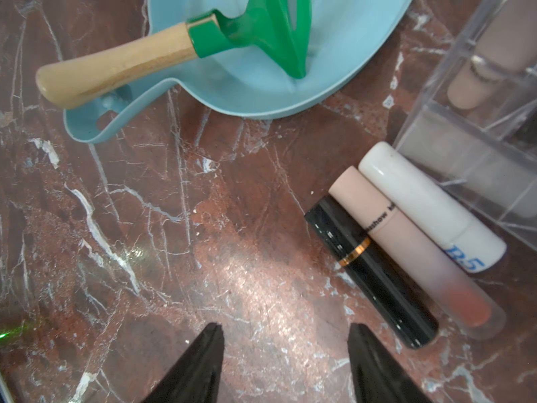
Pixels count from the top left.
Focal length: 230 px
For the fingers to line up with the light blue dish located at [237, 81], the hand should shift 0.033 meters to the left.
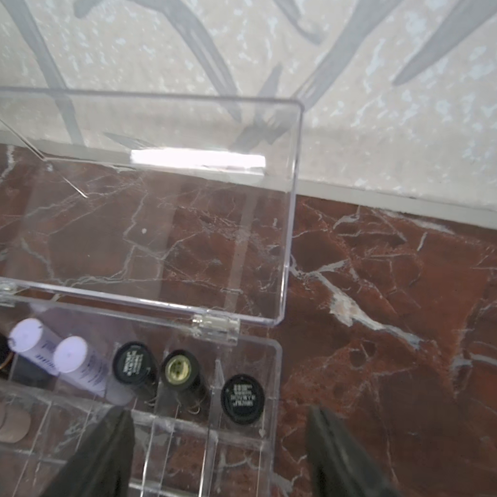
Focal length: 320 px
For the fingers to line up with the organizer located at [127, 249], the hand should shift 0.083 meters to the left.
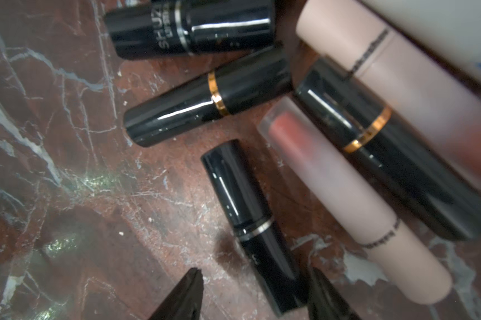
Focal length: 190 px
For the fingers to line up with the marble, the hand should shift 0.096 meters to the left.
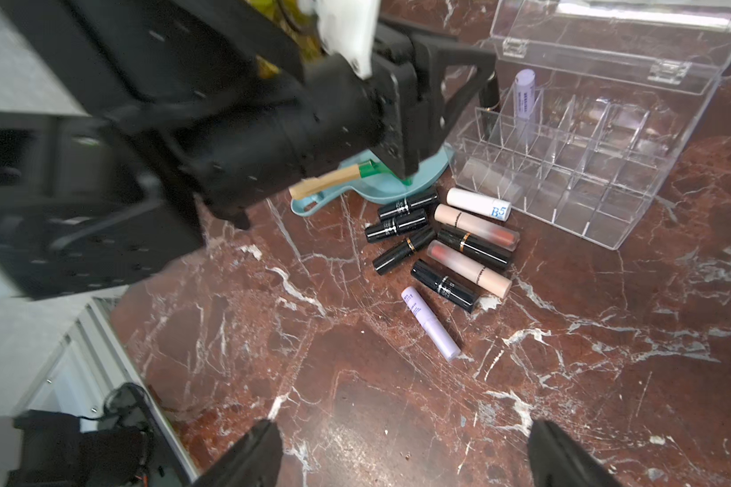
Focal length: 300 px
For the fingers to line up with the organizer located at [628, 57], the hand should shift 0.171 meters to the right.
